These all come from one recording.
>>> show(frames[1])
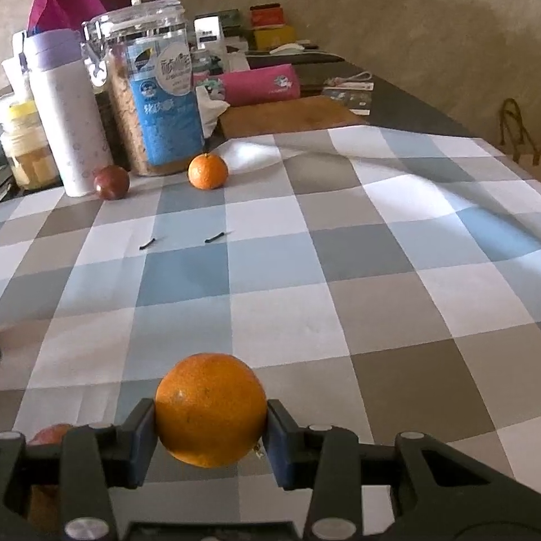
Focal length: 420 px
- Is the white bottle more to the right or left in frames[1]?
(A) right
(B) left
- (B)
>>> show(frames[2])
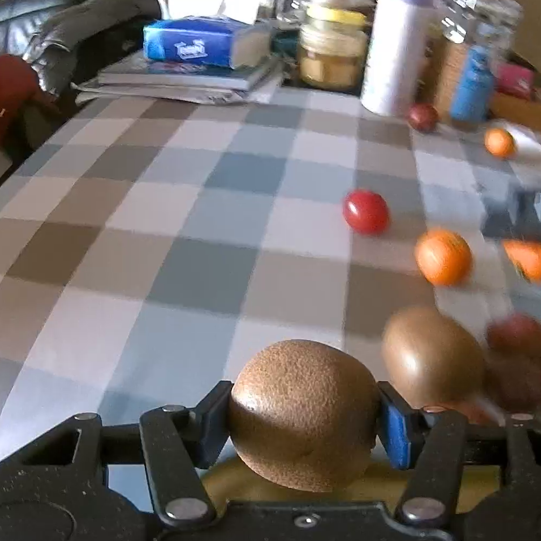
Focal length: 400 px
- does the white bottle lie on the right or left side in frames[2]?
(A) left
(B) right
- (B)
